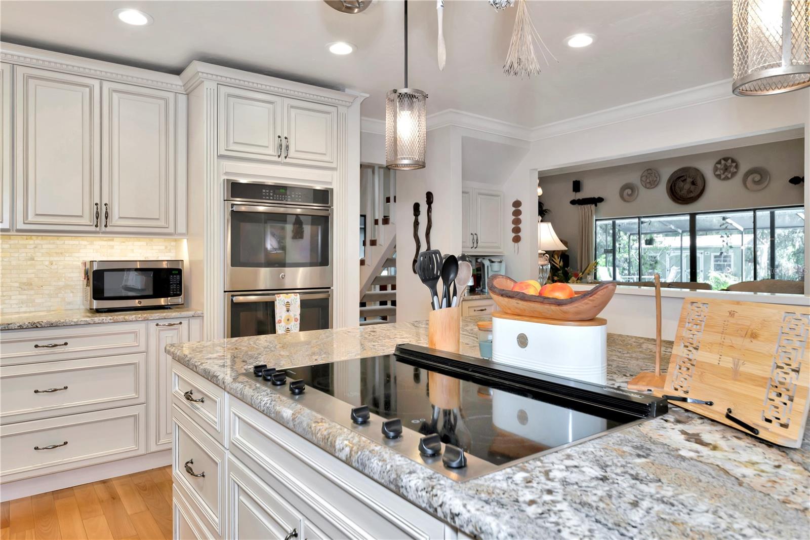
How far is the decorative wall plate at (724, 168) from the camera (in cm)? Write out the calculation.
Endpoints: (712, 168), (739, 168)
True size ≈ 38.5 cm
Size in the image = 739 - 712 = 27 px
Focal length ≈ 520 px
Distance from the camera = focal length × true size / size in the image = 520 × 38.5 / 27 = 741.5 cm
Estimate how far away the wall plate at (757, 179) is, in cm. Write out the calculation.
Endpoints: (742, 178), (770, 178)
True size ≈ 39.4 cm
Size in the image = 770 - 742 = 28 px
Distance from the camera = focal length × true size / size in the image = 520 × 39.4 / 28 = 731.7 cm
